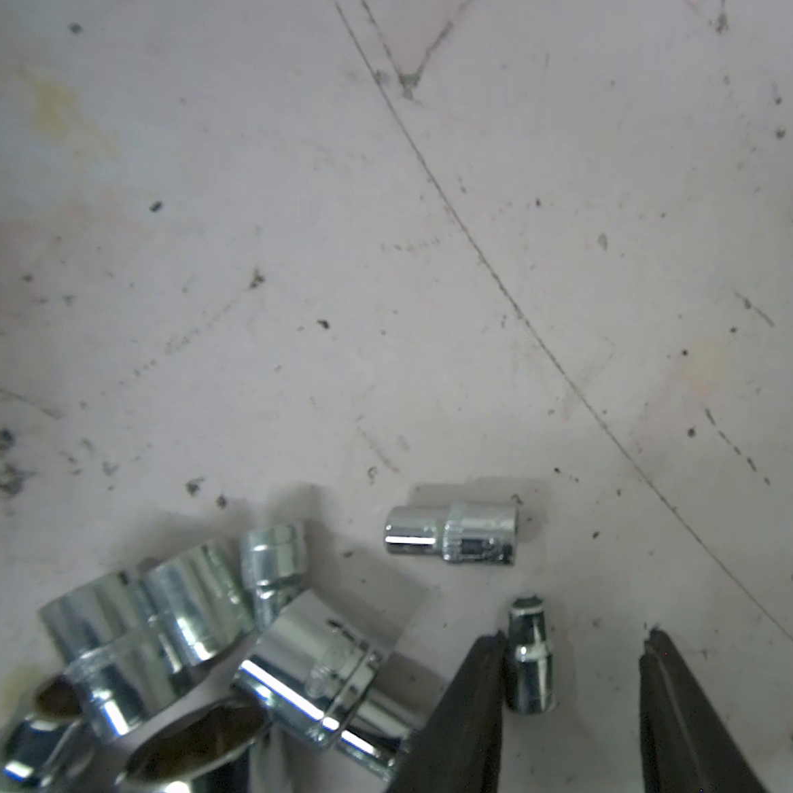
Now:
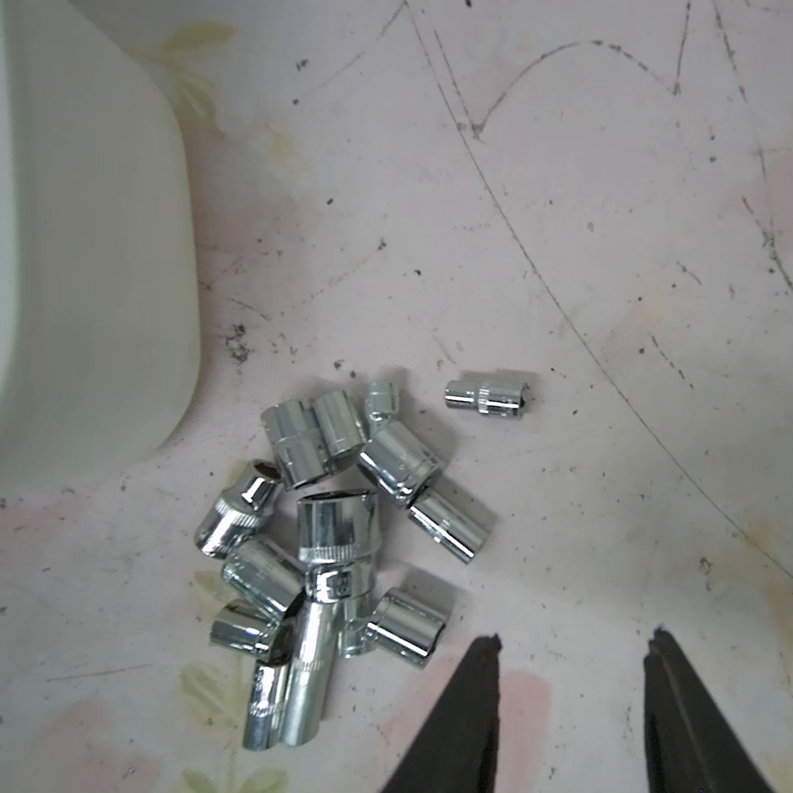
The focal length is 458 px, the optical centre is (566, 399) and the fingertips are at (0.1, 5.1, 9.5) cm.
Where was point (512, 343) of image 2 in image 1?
[489, 434]
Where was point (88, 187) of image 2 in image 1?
out of view
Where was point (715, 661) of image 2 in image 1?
out of view
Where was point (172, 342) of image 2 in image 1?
out of view
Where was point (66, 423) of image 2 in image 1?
out of view
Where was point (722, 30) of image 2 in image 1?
out of view
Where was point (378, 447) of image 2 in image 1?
[273, 648]
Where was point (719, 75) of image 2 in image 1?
[783, 5]
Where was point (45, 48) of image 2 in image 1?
out of view
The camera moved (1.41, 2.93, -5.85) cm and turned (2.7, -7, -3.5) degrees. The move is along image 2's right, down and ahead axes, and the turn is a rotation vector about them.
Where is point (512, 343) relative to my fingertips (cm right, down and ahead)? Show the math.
In image 1: (489, 434)
Lens distortion: small
Without the rotation = (489, 434) rotated by (-2.7, 7, 3.5) degrees = (543, 452)
Shift in y = 452 - 343 = 109 px
Pixels from centre = 452 - 399 = 53 px
Depth = (focal length * move down - pixels from centre * move ahead) / shift = (458 * 2.93 - 53 * (-5.85)) / 109 = (1341.94 - (-310.05)) / 109 = 1651.99 / 109 = 15.2 cm
Right of the camera = (x - centre x) * depth / focal length = (512 - 566) * 15.2 / 458 = -1.8 cm
Down from the camera = (y - centre y) * depth / focal length = (343 - 399) * 15.2 / 458 = -1.9 cm
From the fingertips = (right, down, depth) - fingertips = (-1.8, -1.9, 15.2) - (0.1, 5.1, 9.5) = (-1.9, -7.0, 5.7) cm
Between the fingers? no
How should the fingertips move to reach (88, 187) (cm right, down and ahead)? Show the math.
In image 1: out of view, so can't triangulate
Depth by eye: about 11.1 cm
Right of the camera: about -11.7 cm
Down from the camera: about -4.8 cm
From the fingertips = (right, down, depth) - fingertips = (-11.7, -4.8, 11.1) - (0.1, 5.1, 9.5) = (-11.8, -9.9, 1.6) cm
Between the fingers? no
